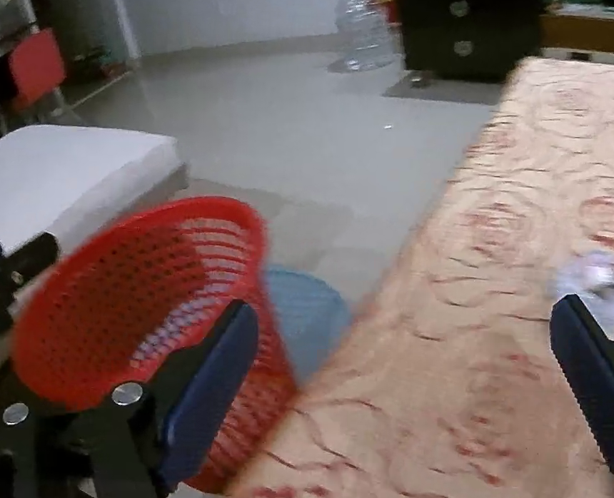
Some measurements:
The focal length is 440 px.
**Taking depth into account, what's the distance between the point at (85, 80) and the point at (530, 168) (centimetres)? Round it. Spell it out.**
four hundred thirty-two centimetres

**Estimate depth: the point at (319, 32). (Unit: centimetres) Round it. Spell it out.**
two hundred fifteen centimetres

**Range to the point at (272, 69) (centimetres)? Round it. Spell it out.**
two hundred eighteen centimetres

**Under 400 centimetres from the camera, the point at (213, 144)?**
yes

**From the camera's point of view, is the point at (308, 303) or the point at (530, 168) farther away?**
the point at (308, 303)

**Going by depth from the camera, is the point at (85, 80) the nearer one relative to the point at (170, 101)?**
no

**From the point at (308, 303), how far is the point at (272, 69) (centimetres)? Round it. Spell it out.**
one hundred ninety-seven centimetres

